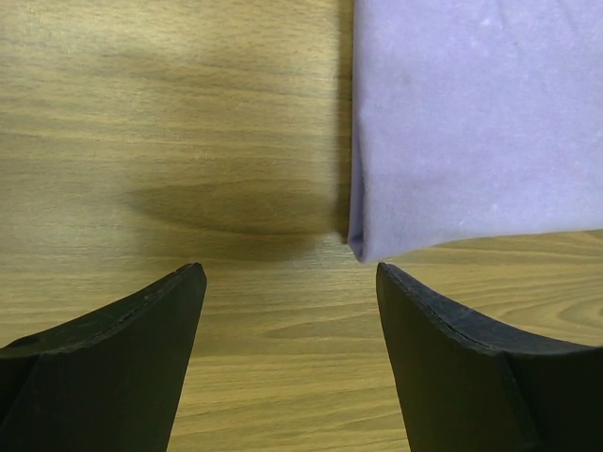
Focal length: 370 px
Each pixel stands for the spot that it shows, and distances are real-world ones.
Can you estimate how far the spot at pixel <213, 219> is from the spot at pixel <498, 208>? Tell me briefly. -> Close to 14 cm.
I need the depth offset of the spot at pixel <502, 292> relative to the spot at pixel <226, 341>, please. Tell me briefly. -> Close to 3 cm.
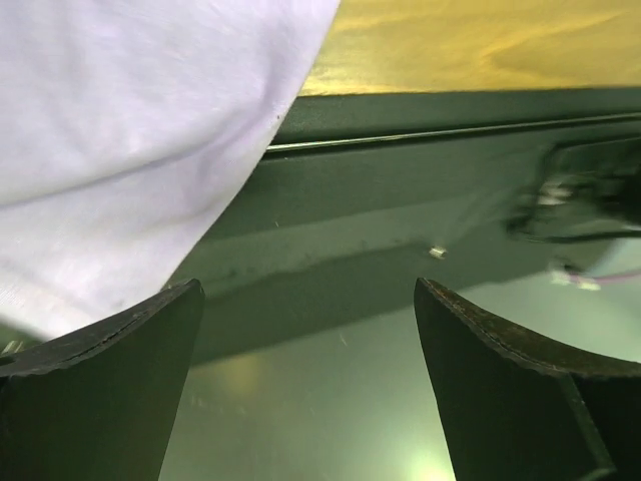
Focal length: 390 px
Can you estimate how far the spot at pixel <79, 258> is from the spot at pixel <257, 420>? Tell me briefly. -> Close to 18 cm.
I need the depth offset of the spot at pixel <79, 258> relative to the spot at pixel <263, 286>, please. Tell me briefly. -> Close to -5 cm.
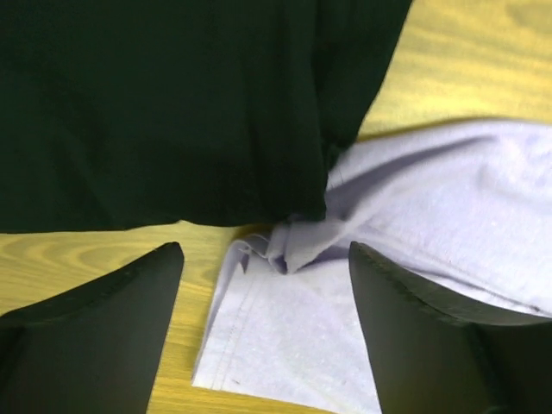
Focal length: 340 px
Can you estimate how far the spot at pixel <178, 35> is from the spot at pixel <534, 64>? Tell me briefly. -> Close to 18 cm.
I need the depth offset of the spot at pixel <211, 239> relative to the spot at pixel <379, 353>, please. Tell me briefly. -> Close to 9 cm.
